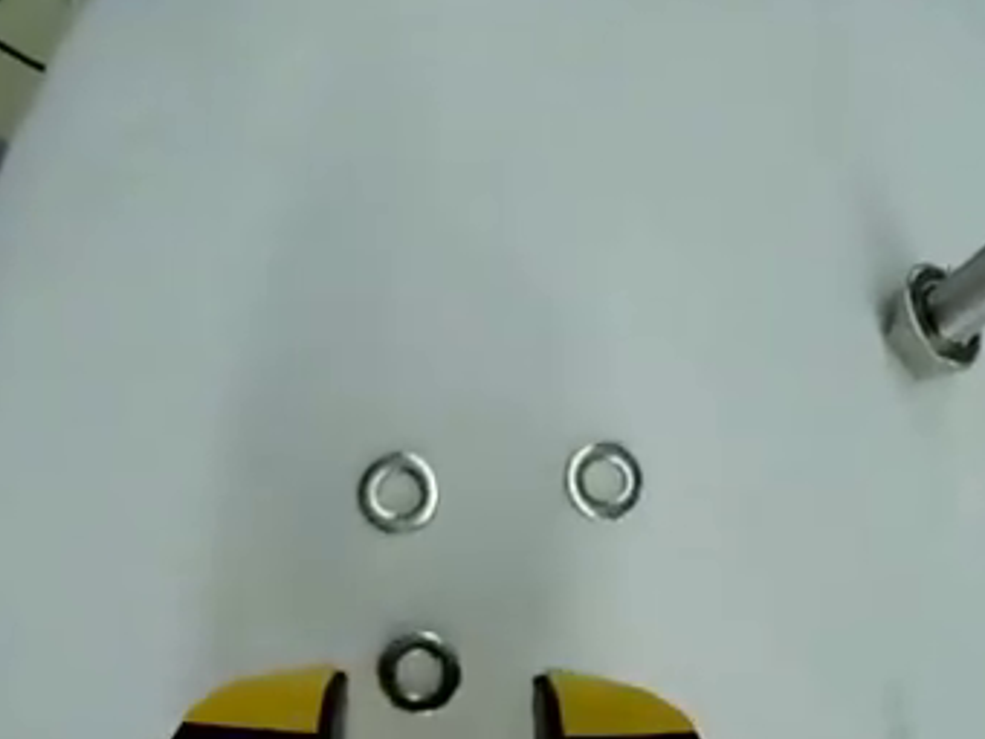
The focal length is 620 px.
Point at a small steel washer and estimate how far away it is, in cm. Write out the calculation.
Location: (601, 453)
Edges: (604, 441), (604, 520)
Size in pixels = 520 − 441 = 79 px
Physical size ≈ 1.9 cm
Distance = focal length × physical size / size in pixels = 620 × 1.9 / 79 = 14.9 cm
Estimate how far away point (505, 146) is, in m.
0.173
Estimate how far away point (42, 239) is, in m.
0.174
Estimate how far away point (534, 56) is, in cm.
18.6
